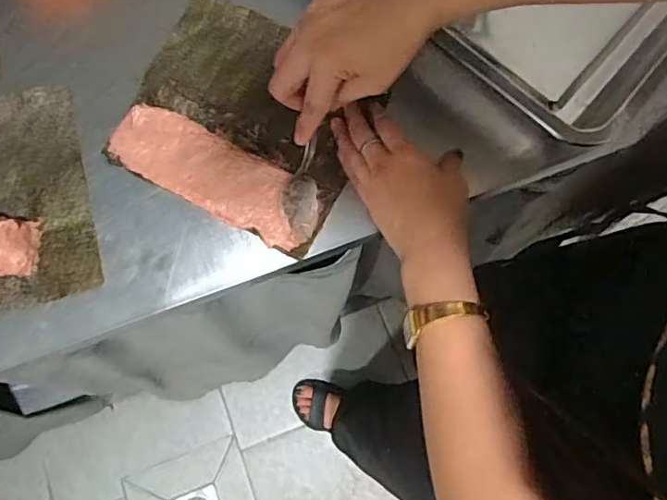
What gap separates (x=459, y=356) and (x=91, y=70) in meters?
0.402

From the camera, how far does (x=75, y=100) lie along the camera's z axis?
474mm

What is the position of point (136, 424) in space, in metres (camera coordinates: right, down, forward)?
(-0.431, 0.381, 1.198)

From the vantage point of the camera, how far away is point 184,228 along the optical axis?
455 mm

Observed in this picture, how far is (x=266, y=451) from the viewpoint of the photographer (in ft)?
4.000

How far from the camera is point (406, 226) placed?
0.395 metres

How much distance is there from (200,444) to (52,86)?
0.935m

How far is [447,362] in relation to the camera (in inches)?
12.86

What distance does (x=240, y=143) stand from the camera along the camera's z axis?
1.551 ft

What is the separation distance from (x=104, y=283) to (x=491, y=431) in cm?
31.2

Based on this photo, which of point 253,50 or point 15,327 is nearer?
point 15,327

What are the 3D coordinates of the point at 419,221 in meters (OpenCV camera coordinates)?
(0.061, -0.021, 0.389)

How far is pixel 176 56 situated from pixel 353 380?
36.30 inches

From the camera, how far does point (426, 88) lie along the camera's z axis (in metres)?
0.496

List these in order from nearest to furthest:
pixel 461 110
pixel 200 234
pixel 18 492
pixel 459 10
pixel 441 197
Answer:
pixel 459 10 → pixel 441 197 → pixel 200 234 → pixel 461 110 → pixel 18 492

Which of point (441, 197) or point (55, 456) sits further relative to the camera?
point (55, 456)

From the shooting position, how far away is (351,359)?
126.2 cm

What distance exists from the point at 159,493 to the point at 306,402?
37.0 cm

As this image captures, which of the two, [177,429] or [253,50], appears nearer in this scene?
[253,50]

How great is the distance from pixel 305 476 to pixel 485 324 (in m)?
0.988

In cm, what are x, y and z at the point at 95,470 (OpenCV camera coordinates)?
(-51.1, 47.4, 118.0)

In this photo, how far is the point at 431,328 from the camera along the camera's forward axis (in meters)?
0.347

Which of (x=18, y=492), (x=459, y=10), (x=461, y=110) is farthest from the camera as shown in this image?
(x=18, y=492)
